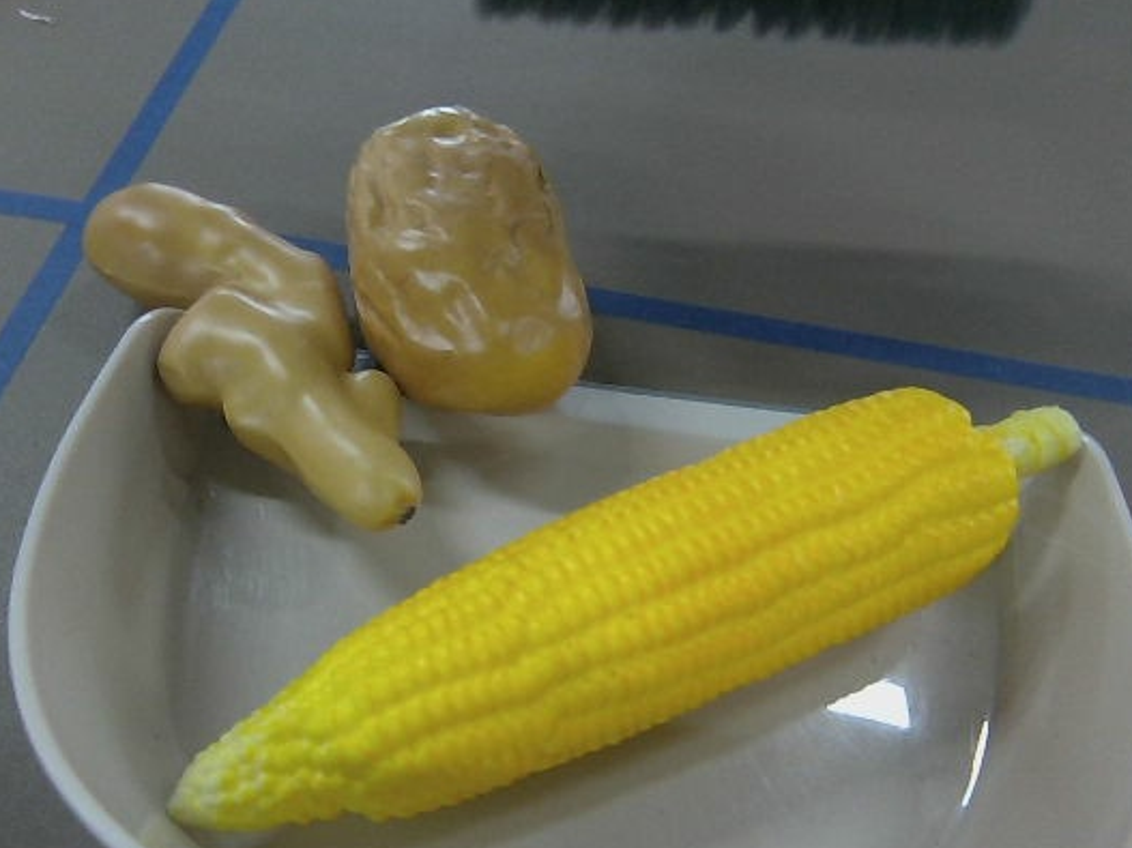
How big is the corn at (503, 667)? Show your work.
Physical size ~ 21.1 cm
Edge pixels: (173, 813), (1069, 417)
Apparent size = sqrt((1069 - 173)**2 + (813 - 417)**2) = 980 px
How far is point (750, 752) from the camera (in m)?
0.222
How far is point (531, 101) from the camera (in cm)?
34.3
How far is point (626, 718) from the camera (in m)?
0.193
